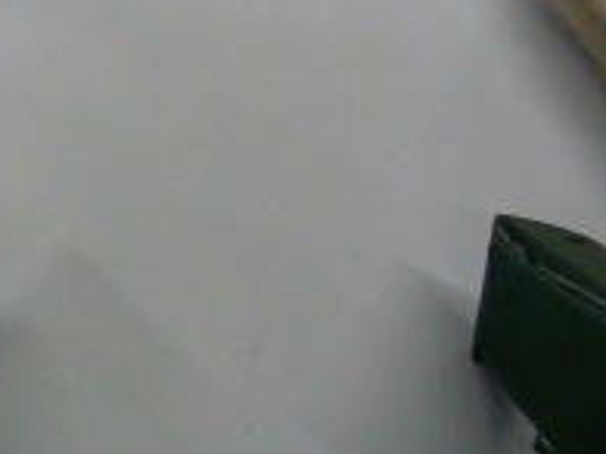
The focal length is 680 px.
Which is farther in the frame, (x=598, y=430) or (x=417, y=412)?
(x=417, y=412)

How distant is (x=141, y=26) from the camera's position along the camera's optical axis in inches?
5.22

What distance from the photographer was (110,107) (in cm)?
12.3

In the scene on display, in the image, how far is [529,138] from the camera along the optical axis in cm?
13.5

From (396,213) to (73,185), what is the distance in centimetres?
5.7

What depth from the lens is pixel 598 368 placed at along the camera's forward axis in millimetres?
76

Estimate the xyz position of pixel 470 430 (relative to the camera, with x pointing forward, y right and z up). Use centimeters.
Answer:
(10.7, 2.4, -3.0)

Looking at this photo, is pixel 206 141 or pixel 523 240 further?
pixel 206 141

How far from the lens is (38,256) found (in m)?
0.107

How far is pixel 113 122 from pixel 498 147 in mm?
71

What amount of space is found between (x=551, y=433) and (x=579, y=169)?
6.4 centimetres

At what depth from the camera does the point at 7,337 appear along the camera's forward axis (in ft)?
0.328

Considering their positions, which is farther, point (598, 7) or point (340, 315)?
point (598, 7)

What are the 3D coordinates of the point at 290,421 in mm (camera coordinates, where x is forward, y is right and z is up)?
(102, -2, -29)

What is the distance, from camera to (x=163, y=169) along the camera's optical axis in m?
0.118

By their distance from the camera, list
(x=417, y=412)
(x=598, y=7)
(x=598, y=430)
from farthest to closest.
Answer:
(x=598, y=7)
(x=417, y=412)
(x=598, y=430)

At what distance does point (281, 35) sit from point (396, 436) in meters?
0.079

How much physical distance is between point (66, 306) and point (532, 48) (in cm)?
10.4

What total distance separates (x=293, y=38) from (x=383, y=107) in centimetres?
2.3

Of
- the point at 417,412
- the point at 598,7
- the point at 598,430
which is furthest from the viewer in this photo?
the point at 598,7

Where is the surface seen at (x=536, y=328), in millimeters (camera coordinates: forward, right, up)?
(85, 26, -12)

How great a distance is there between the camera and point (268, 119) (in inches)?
5.00

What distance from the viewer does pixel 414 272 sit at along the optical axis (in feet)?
0.386
